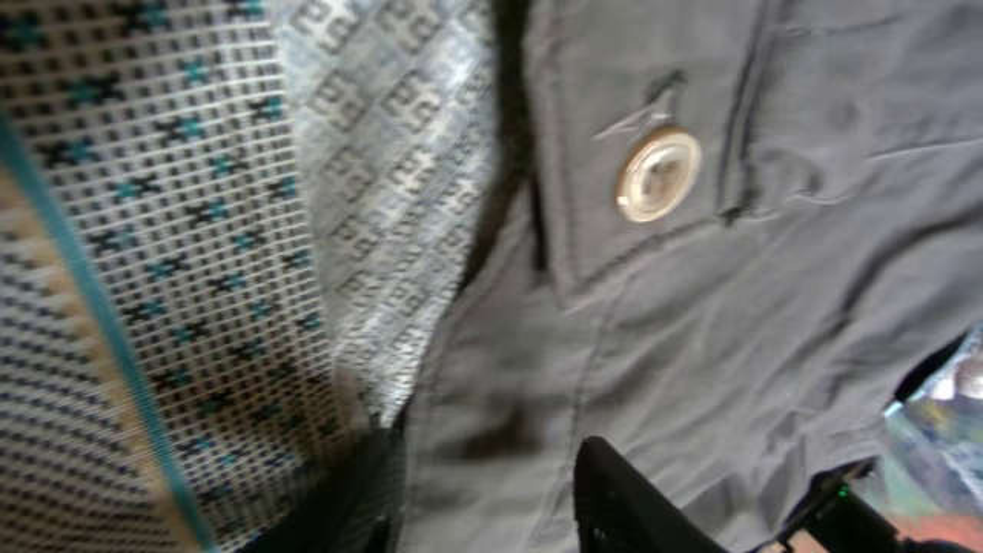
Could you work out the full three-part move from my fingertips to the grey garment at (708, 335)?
To get to the grey garment at (708, 335): 6 centimeters right, 0 centimeters up and 4 centimeters forward.
